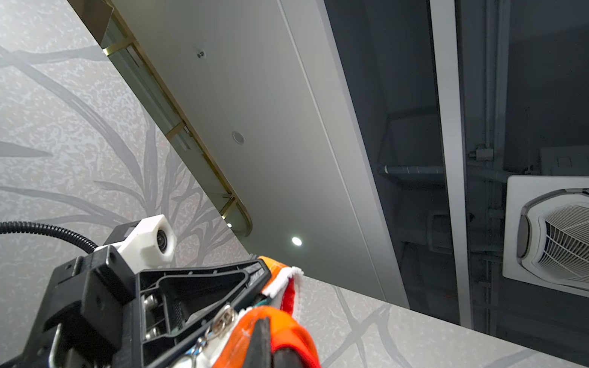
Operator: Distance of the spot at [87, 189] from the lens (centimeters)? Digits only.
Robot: 52.8
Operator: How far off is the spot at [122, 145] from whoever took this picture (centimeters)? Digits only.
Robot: 58.3
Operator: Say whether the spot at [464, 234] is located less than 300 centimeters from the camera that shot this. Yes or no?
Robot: Yes.
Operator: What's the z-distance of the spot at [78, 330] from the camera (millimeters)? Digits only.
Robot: 98
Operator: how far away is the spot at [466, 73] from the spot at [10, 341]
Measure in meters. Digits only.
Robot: 2.160
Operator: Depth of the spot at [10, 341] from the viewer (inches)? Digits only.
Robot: 17.0
